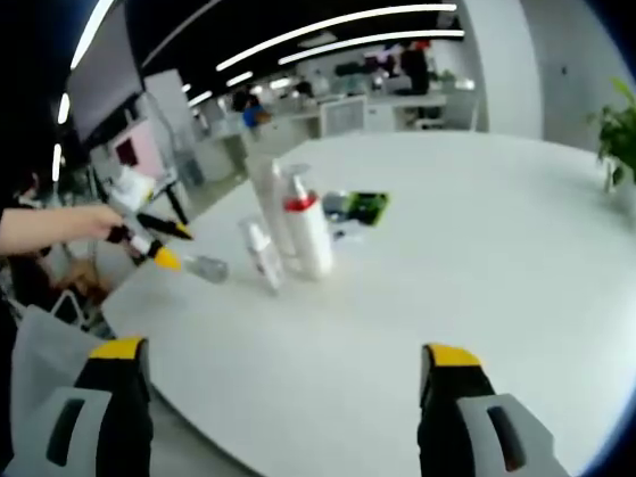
gripper opening for the small bottle near <306, 221>: 4.7 centimetres
the small bottle near <306, 221> depth from viewpoint: 30.0 centimetres
